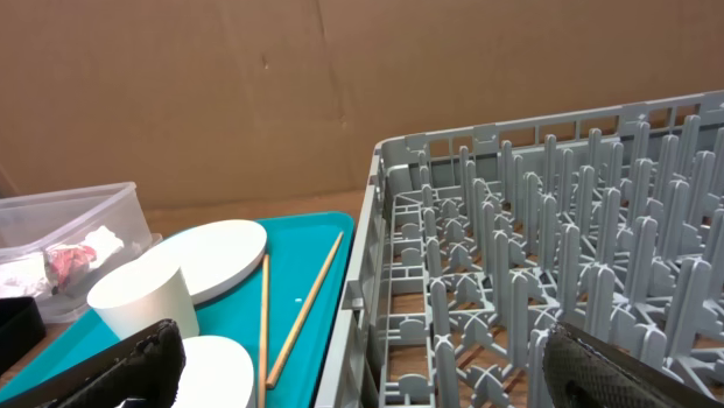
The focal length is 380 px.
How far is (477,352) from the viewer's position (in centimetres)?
29.8

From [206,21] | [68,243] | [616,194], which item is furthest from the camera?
[206,21]

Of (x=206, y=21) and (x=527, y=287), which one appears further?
(x=206, y=21)

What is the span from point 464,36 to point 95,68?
60.1cm

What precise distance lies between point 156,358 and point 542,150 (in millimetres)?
520

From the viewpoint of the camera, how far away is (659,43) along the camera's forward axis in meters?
0.48

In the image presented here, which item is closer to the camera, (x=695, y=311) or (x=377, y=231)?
(x=695, y=311)

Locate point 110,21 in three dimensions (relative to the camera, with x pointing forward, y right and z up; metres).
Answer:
(0.588, -0.397, 0.287)

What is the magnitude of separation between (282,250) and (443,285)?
0.29 m

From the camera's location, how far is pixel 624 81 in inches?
20.06

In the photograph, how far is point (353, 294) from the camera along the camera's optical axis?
251 millimetres

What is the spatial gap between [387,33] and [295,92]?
0.545 feet

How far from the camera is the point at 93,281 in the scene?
0.48m

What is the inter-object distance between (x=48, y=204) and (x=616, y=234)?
770mm

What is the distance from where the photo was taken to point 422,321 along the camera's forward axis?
30.5cm

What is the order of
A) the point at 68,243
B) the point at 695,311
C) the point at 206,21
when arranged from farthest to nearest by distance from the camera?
the point at 206,21 > the point at 68,243 > the point at 695,311

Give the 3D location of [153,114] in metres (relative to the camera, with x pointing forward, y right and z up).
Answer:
(0.651, -0.362, 0.155)

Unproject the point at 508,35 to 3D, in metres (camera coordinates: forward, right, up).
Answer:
(0.507, 0.198, 0.227)

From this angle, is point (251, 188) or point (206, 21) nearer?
point (206, 21)

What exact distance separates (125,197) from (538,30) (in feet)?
2.00

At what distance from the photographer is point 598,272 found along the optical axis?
0.25 metres

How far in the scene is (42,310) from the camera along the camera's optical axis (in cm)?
45.3

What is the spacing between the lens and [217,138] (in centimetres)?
64.9
